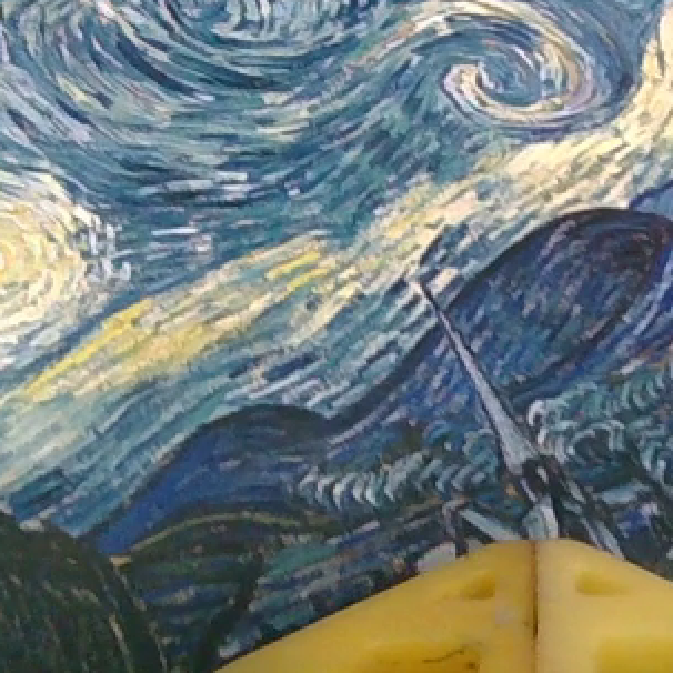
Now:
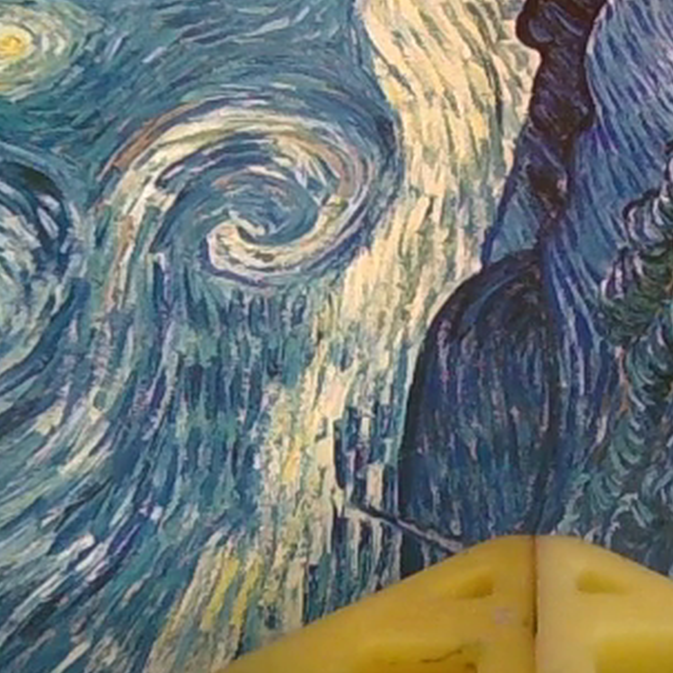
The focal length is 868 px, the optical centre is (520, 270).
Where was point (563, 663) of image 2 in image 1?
on the gripper
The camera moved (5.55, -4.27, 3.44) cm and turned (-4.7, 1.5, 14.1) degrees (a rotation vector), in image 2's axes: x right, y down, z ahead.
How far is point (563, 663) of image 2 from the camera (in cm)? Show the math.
Same point in image 1: it moves with the camera, so can't triangulate
Depth: about 6.6 cm
